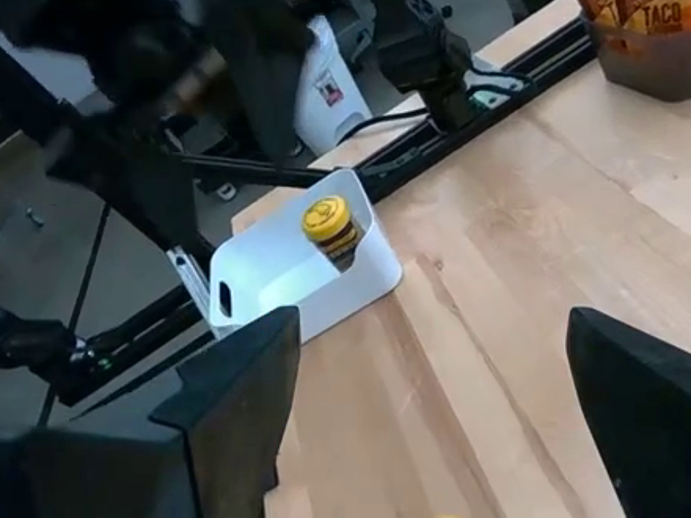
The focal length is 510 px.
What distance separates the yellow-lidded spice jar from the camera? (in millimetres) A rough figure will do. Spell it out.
Four hundred sixty-six millimetres
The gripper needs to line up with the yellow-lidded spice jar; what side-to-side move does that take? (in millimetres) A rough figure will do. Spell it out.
Left by fifty-nine millimetres
